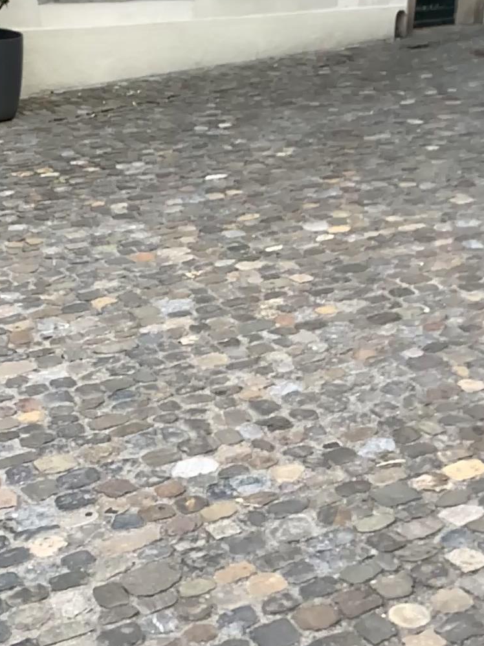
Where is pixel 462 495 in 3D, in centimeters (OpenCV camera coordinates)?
(59, 46, 276)

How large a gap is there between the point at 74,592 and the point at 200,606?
0.99ft

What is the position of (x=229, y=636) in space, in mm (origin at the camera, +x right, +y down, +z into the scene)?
(-27, 689, 2226)

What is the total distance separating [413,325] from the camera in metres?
3.84

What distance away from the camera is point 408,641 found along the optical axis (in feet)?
7.24

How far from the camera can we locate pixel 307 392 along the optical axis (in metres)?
3.31

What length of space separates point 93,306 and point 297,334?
80 cm

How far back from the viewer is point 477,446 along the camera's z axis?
9.82 feet

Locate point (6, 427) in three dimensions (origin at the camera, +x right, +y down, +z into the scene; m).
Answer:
(-0.71, 0.31, 3.08)

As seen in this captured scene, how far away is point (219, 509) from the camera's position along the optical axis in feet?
8.80

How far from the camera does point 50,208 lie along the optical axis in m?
4.97

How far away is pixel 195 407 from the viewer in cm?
321

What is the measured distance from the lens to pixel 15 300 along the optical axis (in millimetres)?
3958

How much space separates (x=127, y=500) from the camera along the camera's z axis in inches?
107
